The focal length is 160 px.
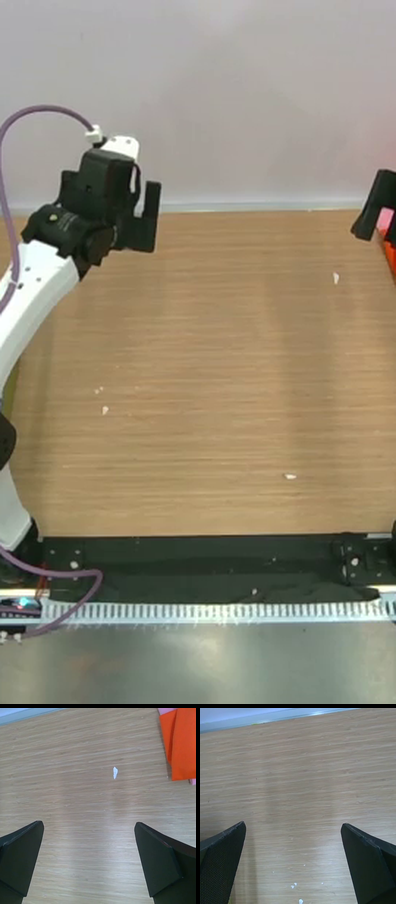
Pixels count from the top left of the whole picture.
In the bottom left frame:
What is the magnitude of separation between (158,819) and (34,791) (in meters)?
0.334

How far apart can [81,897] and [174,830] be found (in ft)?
0.928

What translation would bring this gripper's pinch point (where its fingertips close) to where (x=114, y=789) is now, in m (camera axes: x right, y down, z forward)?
(0.050, -0.058, 0.240)

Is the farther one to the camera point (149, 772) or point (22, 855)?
point (149, 772)

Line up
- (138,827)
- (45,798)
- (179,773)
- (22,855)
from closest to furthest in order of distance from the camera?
(22,855) < (138,827) < (179,773) < (45,798)

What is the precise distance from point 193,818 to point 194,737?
0.530ft

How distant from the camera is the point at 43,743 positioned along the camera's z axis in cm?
44.1

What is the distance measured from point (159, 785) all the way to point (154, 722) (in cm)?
14.5

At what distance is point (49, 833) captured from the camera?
0.433 meters

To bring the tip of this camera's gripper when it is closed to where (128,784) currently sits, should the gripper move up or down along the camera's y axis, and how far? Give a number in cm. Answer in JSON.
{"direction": "up", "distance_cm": 6.7}

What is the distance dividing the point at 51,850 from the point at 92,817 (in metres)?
0.149

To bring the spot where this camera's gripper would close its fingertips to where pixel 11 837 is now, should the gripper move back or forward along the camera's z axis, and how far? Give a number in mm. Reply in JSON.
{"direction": "back", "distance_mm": 52}

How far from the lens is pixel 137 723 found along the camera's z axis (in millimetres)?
377

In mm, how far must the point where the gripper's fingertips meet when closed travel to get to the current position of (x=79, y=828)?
268

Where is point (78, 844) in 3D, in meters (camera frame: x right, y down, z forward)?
(-0.049, 0.101, 0.411)

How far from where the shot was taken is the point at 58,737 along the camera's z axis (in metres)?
0.430

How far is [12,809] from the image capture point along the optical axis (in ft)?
1.526

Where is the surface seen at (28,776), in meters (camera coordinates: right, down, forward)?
(-0.203, -0.085, 0.453)

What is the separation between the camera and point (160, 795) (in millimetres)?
364

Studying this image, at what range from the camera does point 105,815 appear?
395 millimetres

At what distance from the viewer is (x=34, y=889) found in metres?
0.443

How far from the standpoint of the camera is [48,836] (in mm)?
433

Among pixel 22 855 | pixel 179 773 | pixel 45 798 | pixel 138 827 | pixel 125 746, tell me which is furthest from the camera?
pixel 45 798

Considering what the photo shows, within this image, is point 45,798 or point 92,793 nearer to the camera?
point 92,793

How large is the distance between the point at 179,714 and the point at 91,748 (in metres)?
0.201

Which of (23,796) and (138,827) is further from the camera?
(23,796)

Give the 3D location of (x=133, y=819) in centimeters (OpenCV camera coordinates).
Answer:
(8.3, 3.2, 37.8)
